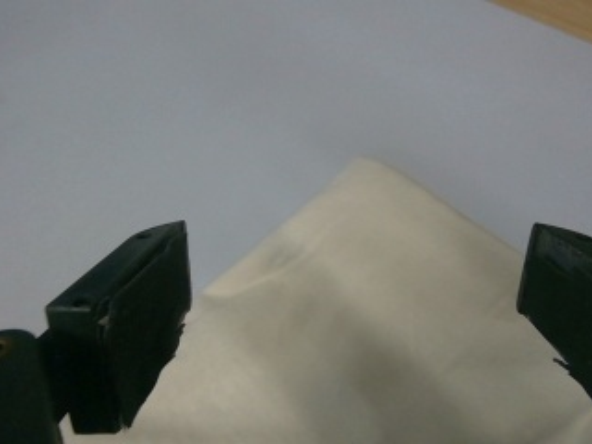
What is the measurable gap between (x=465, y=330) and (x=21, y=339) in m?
0.157

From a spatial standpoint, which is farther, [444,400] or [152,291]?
[444,400]

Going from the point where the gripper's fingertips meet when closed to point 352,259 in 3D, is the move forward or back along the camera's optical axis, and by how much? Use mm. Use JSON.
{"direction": "forward", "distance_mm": 80}

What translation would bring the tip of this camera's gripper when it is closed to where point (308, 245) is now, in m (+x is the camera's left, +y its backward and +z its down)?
(0.008, -0.089, 0.005)

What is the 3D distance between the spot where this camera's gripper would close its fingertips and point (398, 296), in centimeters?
8.0

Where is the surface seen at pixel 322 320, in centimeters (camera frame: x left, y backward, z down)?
(-1.2, -18.0, 4.4)

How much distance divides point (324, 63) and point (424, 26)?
2.88 inches

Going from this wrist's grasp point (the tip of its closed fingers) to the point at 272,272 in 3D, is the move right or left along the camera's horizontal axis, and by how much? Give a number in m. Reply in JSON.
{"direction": "left", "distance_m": 0.025}

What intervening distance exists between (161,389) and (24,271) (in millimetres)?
109

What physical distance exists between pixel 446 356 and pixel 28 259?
0.220 m

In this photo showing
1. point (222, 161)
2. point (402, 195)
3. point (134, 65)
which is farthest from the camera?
point (134, 65)

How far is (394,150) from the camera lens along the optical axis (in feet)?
0.721

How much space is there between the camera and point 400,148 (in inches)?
8.65

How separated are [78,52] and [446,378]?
34.2cm

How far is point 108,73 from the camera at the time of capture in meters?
0.300

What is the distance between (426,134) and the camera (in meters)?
0.222

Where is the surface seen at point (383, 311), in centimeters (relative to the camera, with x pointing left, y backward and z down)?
(-3.9, -17.7, 4.0)

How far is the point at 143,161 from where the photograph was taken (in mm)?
248

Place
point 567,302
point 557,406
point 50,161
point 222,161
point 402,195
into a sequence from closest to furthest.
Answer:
point 567,302
point 557,406
point 402,195
point 222,161
point 50,161

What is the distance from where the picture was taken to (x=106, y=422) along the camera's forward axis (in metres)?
0.067

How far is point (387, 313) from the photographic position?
17.6 centimetres

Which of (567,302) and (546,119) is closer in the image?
(567,302)

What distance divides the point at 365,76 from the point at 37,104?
233 mm

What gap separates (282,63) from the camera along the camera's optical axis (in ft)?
0.892

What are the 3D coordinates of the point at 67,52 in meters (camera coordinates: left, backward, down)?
(0.179, -0.323, -0.133)

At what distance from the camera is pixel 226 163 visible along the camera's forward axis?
236mm

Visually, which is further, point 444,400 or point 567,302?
point 444,400
